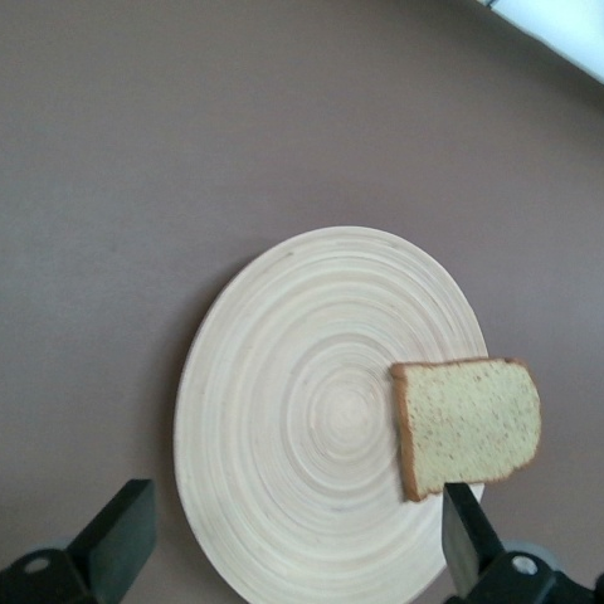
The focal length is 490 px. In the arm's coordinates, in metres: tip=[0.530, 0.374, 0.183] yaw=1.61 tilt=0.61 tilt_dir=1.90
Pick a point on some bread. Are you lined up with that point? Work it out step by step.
Bread: pixel (468, 424)
Spot straight below the gripper: (171, 430)
Offset right in the image ≈ 0.255 m
Offset up in the image ≈ -0.022 m
Image right, in the arm's axes = (cos(yaw), sin(yaw)) = (cos(1.61), sin(1.61)) = (-0.039, 0.999)
Image up, in the arm's axes = (-sin(yaw), cos(yaw)) = (-0.999, -0.039)
Move = offset right × image right + offset up × image up = 0.255 × (-0.039, 0.999) + (-0.022) × (-0.999, -0.039) = (0.012, 0.256) m
Goal = tip + move = (0.530, 0.374) + (0.012, 0.256) = (0.542, 0.630) m
Distance to move = √(0.012² + 0.256²) = 0.256 m
Lined up (within 0.02 m)? 0.256 ≥ 0.02, so no
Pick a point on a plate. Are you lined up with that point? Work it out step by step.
Plate: pixel (291, 429)
Spot straight below the gripper: (171, 430)
Offset right in the image ≈ 0.097 m
Offset up in the image ≈ -0.013 m
Image right, in the arm's axes = (cos(yaw), sin(yaw)) = (cos(1.61), sin(1.61)) = (-0.039, 0.999)
Image up, in the arm's axes = (-sin(yaw), cos(yaw)) = (-0.999, -0.039)
Move = offset right × image right + offset up × image up = 0.097 × (-0.039, 0.999) + (-0.013) × (-0.999, -0.039) = (0.009, 0.097) m
Goal = tip + move = (0.530, 0.374) + (0.009, 0.097) = (0.539, 0.471) m
Distance to move = √(0.009² + 0.097²) = 0.097 m
Lined up (within 0.02 m)? 0.097 ≥ 0.02, so no
